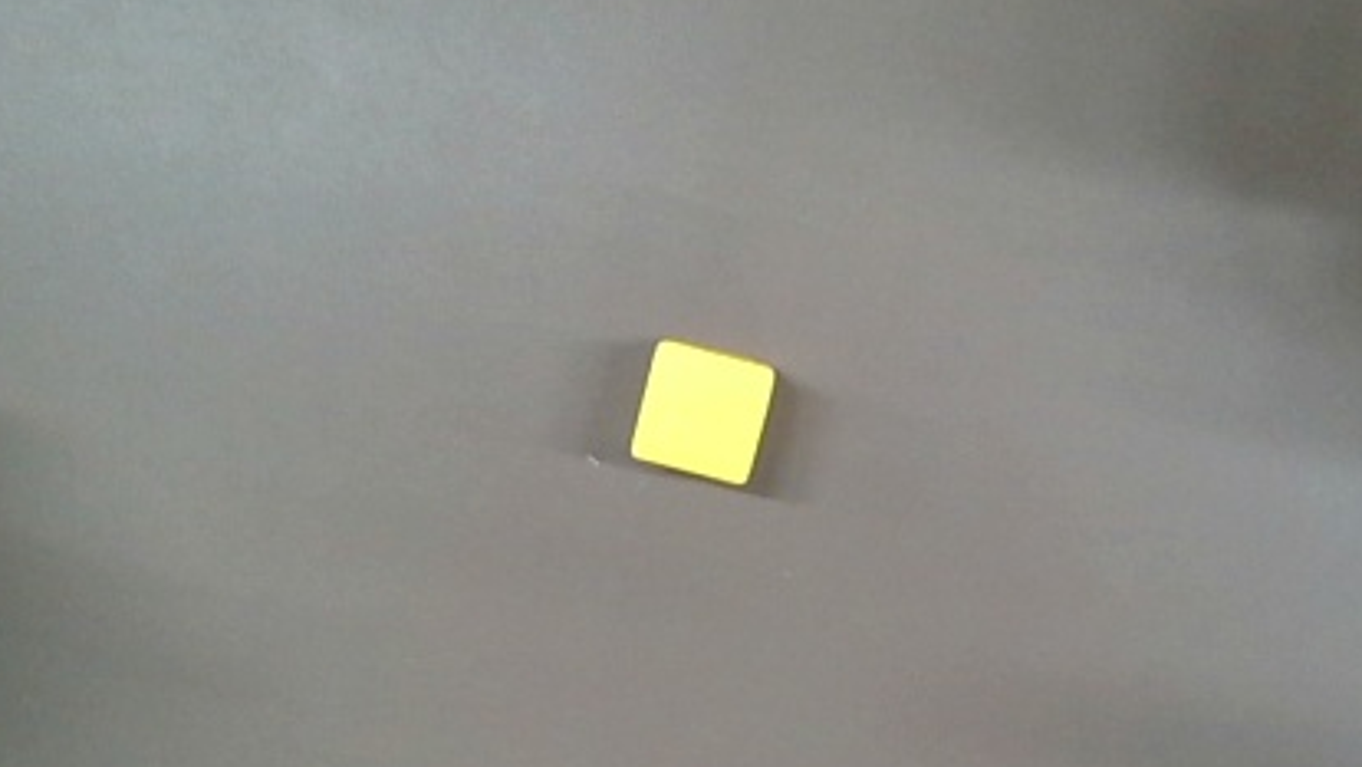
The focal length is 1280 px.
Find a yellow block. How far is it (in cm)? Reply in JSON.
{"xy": [712, 399], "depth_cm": 52.2}
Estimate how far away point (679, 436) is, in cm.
52.4
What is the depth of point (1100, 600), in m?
0.59
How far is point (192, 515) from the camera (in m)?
0.58
